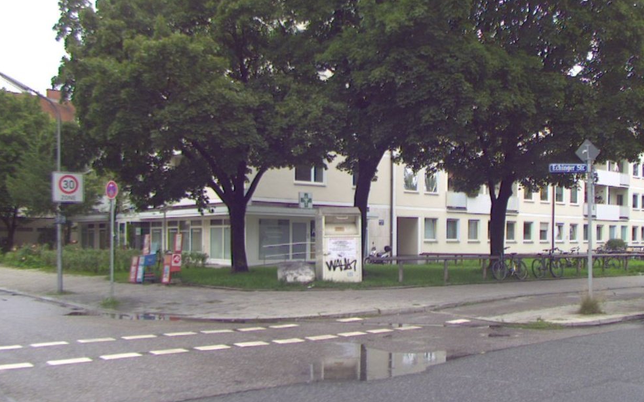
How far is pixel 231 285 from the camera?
18527mm

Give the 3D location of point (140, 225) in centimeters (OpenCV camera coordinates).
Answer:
(-1233, 163, 4460)

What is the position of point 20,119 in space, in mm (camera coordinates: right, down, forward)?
(-20223, -5211, 44780)

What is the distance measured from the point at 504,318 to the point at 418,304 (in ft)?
7.54

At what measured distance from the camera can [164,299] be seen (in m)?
16.5

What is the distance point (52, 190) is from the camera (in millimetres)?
18852

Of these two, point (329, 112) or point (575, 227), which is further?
point (575, 227)

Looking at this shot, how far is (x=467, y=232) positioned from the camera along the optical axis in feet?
142

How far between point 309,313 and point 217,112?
586 cm

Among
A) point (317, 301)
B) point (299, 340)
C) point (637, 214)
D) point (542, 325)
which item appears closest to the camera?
point (299, 340)

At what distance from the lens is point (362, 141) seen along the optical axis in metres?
18.7

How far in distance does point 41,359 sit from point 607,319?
10.4m

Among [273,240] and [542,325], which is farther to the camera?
[273,240]

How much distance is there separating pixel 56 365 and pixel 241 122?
32.4ft

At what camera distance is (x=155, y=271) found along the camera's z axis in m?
24.8

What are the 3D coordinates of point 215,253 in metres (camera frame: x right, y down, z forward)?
(-5.63, 2.67, 34.61)

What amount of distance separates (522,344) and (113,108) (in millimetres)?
13684

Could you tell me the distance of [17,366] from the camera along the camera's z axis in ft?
26.1

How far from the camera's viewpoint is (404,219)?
41.4 meters

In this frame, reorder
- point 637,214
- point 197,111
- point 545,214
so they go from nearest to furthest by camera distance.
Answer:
point 197,111 < point 545,214 < point 637,214

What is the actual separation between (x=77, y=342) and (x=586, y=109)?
609 inches

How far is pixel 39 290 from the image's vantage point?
19.8 metres

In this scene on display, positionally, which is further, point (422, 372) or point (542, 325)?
point (422, 372)
